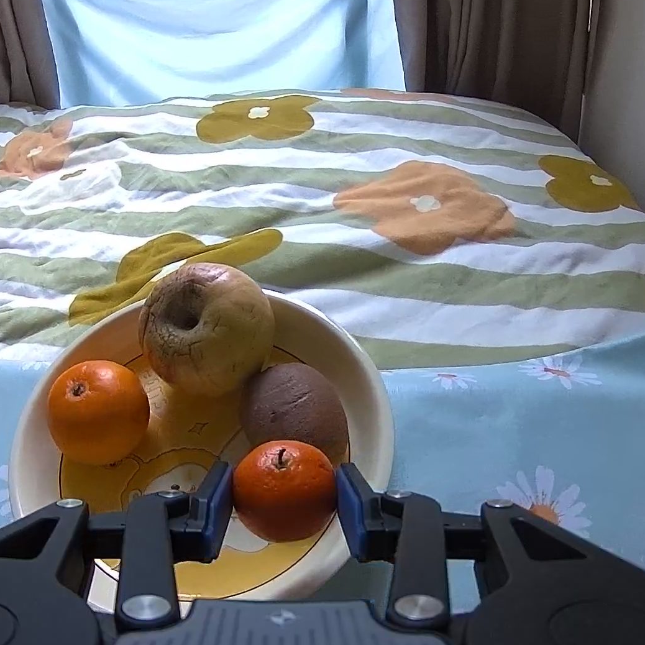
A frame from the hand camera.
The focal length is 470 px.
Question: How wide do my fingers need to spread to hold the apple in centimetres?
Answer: 6.8 cm

